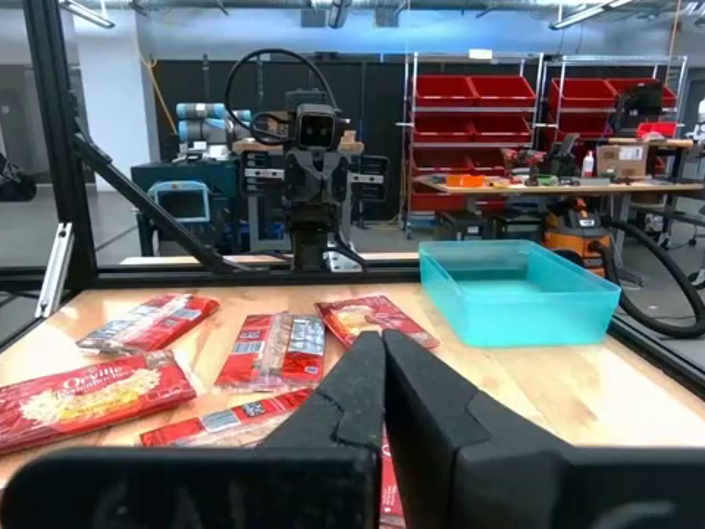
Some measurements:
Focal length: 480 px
Q: need distance the point at (x=439, y=44) to the point at (x=137, y=24)
In centimeters, please.
A: 310
Q: What is the distance between the camera and the point at (x=680, y=312)? In centimeters, please.
A: 286
Q: Depth-wise, the point at (x=21, y=116) or the point at (x=525, y=165): which comes first?
A: point at (x=525, y=165)
Q: What's the distance from my viewpoint to the point at (x=551, y=271)? In centimeters, please.
A: 69
Q: Say which is more distant from the camera: the point at (x=137, y=24) or the point at (x=619, y=152).
A: point at (x=137, y=24)
